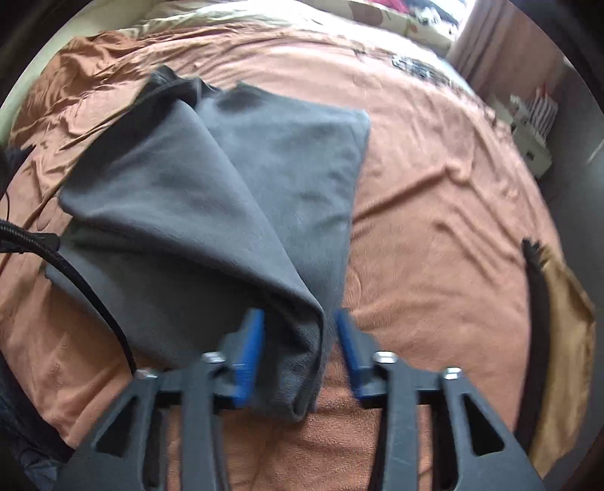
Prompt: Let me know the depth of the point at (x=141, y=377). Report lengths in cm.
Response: About 6.3 centimetres

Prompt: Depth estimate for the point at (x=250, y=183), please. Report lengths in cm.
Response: About 22.2 centimetres

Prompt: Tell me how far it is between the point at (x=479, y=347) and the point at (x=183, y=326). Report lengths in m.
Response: About 0.277 metres

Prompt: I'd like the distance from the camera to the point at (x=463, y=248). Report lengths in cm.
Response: About 23.2 centimetres

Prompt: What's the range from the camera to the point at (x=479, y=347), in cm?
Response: About 18.6 centimetres

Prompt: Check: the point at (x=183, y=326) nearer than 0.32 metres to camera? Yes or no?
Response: Yes

